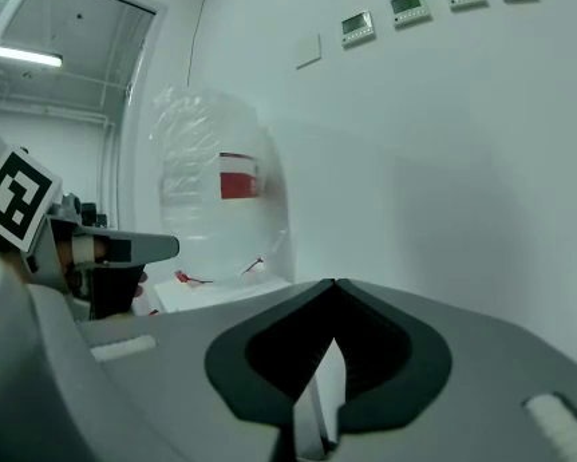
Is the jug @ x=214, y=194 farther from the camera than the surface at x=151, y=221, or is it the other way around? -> The surface at x=151, y=221
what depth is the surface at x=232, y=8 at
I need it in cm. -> ~62.1 cm
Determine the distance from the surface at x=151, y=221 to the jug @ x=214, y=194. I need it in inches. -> ~32.1 in
